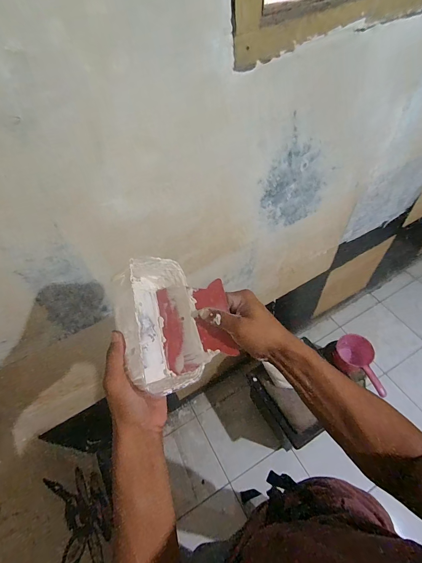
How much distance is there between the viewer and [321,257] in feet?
3.393

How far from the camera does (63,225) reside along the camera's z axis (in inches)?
18.49

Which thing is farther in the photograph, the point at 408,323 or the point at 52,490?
the point at 408,323

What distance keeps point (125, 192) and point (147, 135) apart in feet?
0.316

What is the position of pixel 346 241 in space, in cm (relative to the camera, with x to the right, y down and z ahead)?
(48.7, -14.4, 104.8)

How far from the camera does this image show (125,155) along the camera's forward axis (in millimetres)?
439

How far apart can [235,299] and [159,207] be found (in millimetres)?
249

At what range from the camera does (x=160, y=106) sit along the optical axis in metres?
0.416

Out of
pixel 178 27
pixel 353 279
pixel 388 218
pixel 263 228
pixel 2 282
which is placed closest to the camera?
pixel 178 27

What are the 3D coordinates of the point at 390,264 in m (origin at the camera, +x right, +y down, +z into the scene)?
(0.991, -0.093, 1.607)

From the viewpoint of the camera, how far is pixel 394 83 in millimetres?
643

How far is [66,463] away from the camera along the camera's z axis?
0.921m

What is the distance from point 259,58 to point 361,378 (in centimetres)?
110.0

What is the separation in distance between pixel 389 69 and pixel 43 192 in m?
0.717

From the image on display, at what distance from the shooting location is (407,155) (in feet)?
2.835

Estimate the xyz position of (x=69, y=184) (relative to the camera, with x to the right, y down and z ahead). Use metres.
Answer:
(-0.208, -0.142, 0.428)

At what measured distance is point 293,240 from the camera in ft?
2.882

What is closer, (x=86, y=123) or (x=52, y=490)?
(x=86, y=123)

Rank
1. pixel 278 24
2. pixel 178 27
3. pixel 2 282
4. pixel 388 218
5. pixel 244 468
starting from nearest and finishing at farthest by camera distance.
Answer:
pixel 178 27
pixel 278 24
pixel 2 282
pixel 388 218
pixel 244 468

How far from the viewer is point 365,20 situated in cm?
50.0

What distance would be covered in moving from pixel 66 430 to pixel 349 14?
133.3 cm

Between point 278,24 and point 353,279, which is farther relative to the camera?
point 353,279

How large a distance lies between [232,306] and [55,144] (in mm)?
316
